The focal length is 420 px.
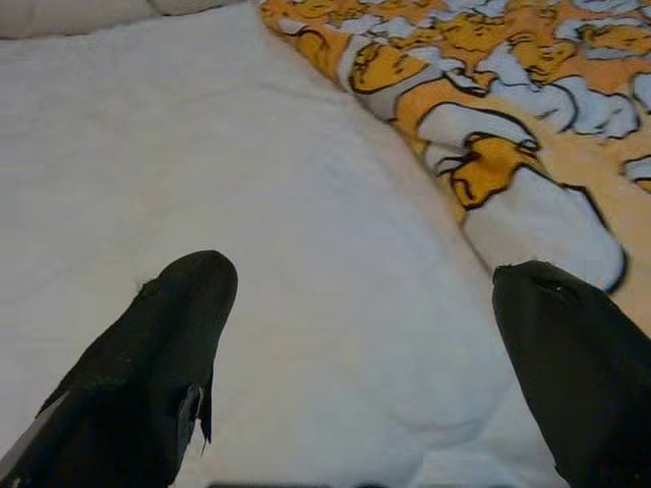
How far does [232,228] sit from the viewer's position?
40.4 centimetres

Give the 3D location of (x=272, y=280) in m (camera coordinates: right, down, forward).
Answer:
(-0.049, 0.027, 0.353)

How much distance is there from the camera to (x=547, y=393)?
0.080m

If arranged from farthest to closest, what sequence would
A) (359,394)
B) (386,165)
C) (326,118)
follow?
(326,118), (386,165), (359,394)

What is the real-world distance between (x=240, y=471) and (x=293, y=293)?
0.134 m

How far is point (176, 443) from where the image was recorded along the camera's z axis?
0.232ft

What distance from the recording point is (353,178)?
0.442 metres

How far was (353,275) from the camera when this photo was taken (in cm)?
35.0

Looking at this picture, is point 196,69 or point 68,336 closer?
point 68,336

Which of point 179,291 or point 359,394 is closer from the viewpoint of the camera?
point 179,291

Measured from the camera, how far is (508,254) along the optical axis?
1.028 ft

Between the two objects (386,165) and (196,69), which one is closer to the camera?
(386,165)

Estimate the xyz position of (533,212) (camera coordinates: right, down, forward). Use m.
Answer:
(0.156, -0.027, 0.314)

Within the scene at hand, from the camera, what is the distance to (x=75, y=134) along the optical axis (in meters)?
0.574

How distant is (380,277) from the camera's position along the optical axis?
34.6 cm

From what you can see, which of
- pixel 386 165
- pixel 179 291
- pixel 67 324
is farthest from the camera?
pixel 386 165

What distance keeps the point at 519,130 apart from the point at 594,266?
151 millimetres

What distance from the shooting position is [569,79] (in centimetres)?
53.4

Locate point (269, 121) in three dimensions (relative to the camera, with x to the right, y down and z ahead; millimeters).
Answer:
(-81, -170, 550)

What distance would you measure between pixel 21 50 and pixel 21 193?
1.946 feet

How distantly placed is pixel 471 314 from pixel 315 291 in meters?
0.124

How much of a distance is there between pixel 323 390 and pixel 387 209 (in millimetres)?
188

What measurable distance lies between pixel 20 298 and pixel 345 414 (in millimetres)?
303
